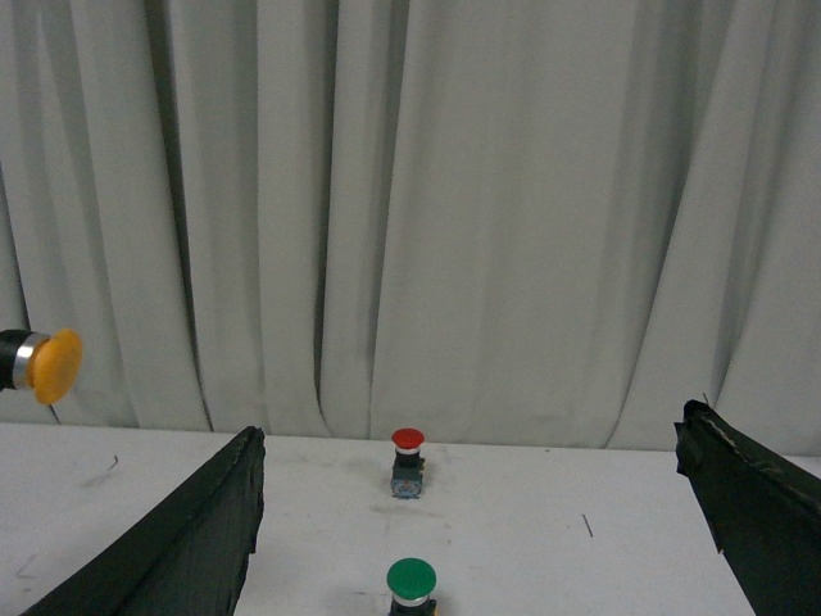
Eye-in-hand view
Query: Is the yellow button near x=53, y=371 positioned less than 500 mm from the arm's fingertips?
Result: yes
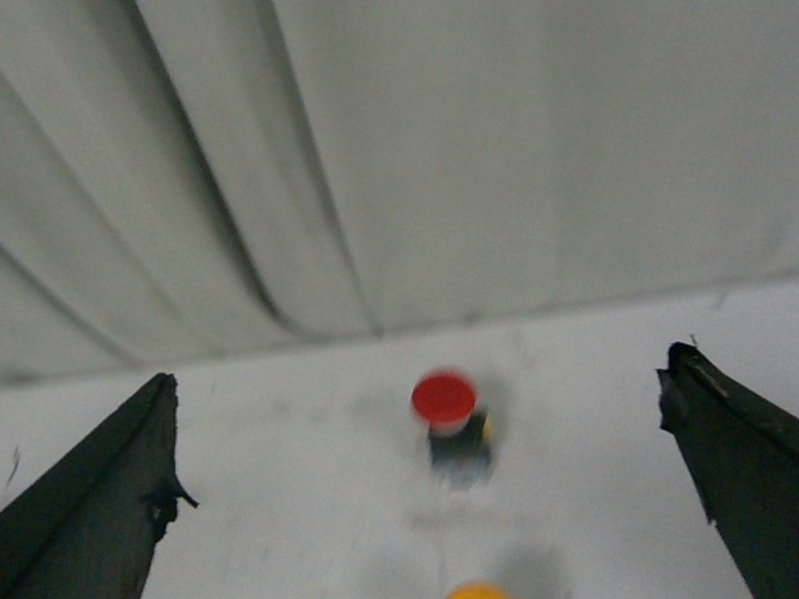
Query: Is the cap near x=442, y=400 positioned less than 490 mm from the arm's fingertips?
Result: yes
